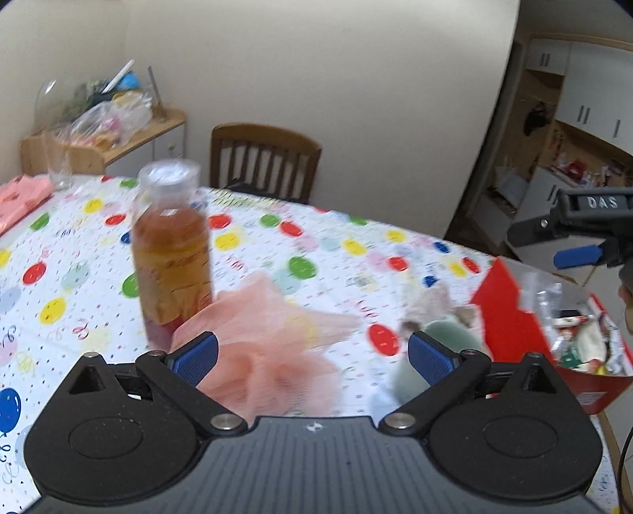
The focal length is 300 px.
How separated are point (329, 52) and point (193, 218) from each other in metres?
1.067

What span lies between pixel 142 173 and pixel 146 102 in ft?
2.667

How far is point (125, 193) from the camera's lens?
501 millimetres

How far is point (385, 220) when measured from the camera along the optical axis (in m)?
1.357

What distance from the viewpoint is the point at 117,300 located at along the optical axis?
0.989ft

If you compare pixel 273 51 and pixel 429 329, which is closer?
pixel 429 329

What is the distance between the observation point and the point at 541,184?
1869 millimetres

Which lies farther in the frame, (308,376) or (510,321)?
(510,321)

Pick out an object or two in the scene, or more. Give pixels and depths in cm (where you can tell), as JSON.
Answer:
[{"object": "pink mesh bath pouf", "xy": [269, 340]}, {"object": "plush", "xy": [431, 305], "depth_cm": 38.0}, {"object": "wooden chair", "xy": [265, 158], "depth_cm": 115.8}, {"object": "red cardboard box", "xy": [510, 320], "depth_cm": 30.6}, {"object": "balloon-print tablecloth", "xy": [277, 245], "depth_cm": 46.5}, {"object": "cup", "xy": [447, 336]}]

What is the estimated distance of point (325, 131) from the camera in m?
1.112

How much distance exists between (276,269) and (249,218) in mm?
142

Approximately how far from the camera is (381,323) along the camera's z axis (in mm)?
373

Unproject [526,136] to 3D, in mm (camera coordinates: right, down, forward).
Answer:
(2206, -1319, 2276)

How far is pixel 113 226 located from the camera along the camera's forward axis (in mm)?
411

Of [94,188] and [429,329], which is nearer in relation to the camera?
[429,329]

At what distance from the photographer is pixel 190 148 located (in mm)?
1118

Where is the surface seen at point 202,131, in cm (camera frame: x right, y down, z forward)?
(-46.0, -54.5, 107.9)

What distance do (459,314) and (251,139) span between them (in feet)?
3.307
